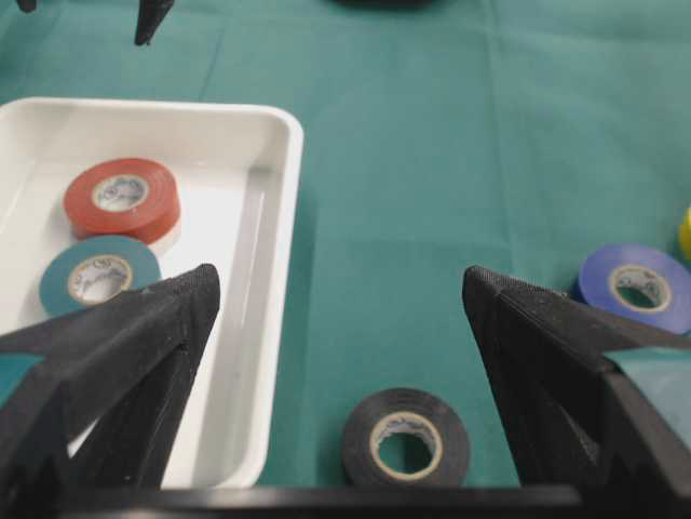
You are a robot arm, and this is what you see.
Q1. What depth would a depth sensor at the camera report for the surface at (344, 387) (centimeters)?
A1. Approximately 40.2cm.

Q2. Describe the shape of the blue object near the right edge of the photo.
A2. A round ring

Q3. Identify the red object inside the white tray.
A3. It is a roll of red tape.

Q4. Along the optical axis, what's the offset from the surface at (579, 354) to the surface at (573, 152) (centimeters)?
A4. Approximately 43.8cm.

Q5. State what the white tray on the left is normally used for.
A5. It is normally used for holding or carrying small items.

